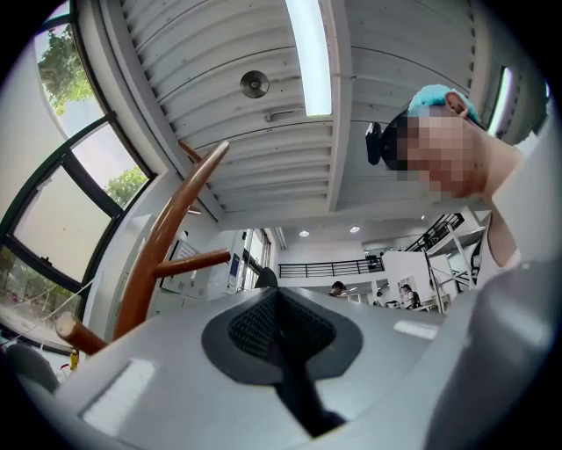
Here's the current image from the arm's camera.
Determine whether the point at (213, 187) or the coat rack @ (166, 236) is closer to the camera. Use a full sentence. Depth-wise, of the point at (213, 187) and the coat rack @ (166, 236), the nearer is the coat rack @ (166, 236).
what's the real distance the point at (221, 204) to the point at (390, 282)
Use a full sentence. A straight line from the point at (221, 204) to the point at (390, 282) would be 881 cm long.
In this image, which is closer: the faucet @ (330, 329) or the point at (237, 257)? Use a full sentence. I can't see the faucet here.
